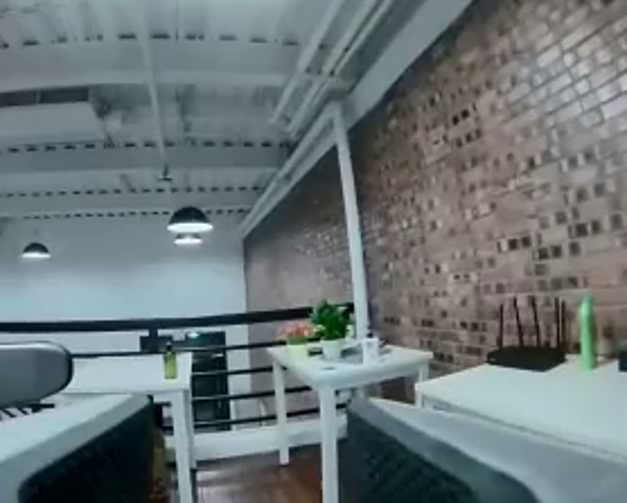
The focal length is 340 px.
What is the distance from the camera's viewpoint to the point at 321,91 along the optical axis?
95.29 inches

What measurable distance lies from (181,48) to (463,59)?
1.860m

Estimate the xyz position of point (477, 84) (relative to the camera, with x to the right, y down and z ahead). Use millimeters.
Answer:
(822, -794, 1511)

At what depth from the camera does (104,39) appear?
1.891 m

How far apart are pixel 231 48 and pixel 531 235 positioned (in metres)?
2.258

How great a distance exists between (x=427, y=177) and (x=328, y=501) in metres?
1.732

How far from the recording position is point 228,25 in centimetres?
206.6

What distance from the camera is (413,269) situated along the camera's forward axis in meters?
2.099

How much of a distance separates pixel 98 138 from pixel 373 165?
2.792 meters

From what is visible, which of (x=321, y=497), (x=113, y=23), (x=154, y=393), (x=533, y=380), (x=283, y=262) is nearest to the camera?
(x=533, y=380)

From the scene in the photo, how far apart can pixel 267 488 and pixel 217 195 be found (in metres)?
4.013

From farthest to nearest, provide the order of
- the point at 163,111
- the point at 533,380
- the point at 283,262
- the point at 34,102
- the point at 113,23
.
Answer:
the point at 283,262, the point at 163,111, the point at 34,102, the point at 113,23, the point at 533,380

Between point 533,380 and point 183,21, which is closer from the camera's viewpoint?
point 533,380

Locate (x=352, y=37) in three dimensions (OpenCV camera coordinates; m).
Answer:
(0.284, -1.317, 1.892)

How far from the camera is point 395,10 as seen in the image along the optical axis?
6.405 ft

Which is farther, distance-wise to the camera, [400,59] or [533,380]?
[400,59]

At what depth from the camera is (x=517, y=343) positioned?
4.623 ft

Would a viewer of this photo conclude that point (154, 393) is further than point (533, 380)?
Yes

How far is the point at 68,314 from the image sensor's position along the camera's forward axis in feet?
12.896

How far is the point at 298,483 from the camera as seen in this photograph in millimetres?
1735

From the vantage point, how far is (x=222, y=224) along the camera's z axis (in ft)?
16.342

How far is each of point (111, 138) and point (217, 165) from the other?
50.67 inches

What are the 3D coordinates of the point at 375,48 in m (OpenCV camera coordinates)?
(0.491, -1.454, 2.236)
